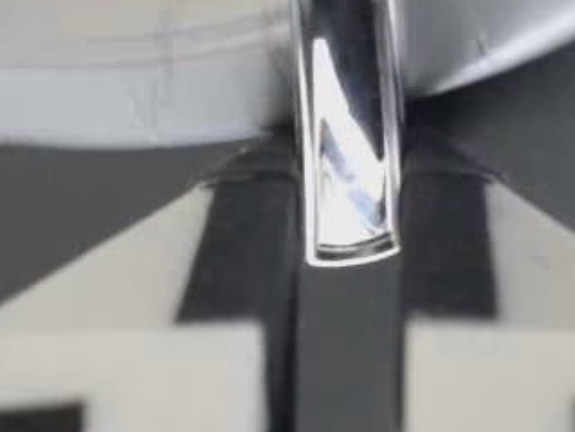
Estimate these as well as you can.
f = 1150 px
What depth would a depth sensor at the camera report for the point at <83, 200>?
196mm.

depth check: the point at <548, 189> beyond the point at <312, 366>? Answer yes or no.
no

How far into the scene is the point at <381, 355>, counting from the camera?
Depth: 204mm.

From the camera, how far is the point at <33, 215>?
203mm from the camera.

